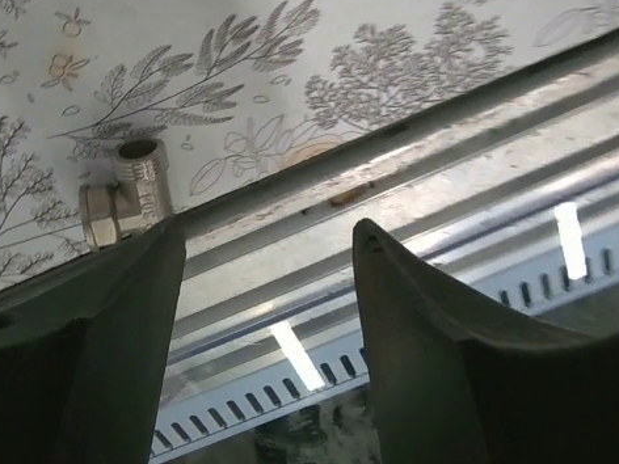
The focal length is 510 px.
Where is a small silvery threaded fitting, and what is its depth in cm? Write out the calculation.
Pixel: (126, 197)
Edges: (80, 209), (166, 173)
Size in the image = √((166 − 80)² + (209 − 173)²) = 93 px
Physical size ≈ 3.3 cm
Distance = focal length × physical size ÷ size in the image = 510 × 3.3 ÷ 93 = 18.1 cm
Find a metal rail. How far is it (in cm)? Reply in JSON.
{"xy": [446, 173], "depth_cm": 22.2}
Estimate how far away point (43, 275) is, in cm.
22.0
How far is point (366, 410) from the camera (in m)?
0.288
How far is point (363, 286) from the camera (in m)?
0.131
